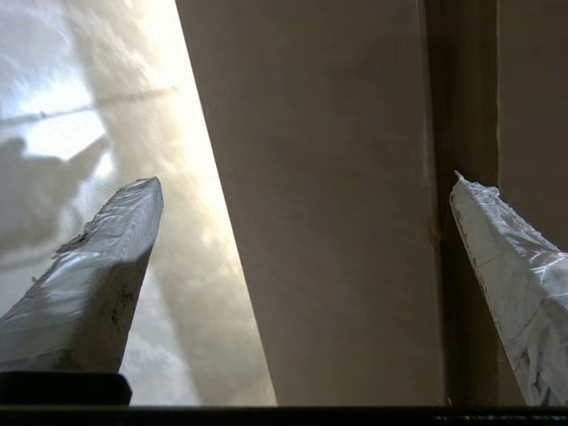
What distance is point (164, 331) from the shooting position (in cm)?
65.0

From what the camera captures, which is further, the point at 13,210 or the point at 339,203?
the point at 13,210

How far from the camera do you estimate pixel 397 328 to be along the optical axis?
0.803 ft

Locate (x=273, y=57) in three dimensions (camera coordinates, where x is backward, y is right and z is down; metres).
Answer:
(-0.266, -0.008, -0.110)

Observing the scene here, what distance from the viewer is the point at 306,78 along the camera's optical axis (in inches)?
9.60

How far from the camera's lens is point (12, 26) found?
46.4cm

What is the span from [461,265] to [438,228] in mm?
22

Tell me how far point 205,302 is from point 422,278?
1.747 ft

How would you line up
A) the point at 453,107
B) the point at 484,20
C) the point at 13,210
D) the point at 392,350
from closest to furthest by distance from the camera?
the point at 484,20 < the point at 453,107 < the point at 392,350 < the point at 13,210

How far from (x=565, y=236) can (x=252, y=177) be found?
25.4 cm

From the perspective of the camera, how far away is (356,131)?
22.3cm

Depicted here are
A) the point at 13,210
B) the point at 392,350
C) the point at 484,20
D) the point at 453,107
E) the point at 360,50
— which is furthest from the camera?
the point at 13,210

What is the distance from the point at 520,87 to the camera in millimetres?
146

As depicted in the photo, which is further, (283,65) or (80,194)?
(80,194)

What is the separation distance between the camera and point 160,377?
66.0cm

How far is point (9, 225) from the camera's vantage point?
0.50 metres

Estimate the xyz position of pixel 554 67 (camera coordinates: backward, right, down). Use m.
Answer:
(-0.134, 0.096, -0.052)

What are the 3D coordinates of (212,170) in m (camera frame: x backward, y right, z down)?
(-0.647, -0.122, -0.072)

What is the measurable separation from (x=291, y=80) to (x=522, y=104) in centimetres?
14.9

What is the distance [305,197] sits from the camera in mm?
289

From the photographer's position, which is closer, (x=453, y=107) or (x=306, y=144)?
(x=453, y=107)

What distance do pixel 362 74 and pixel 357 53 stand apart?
0.037 ft

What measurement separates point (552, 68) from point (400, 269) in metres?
0.13
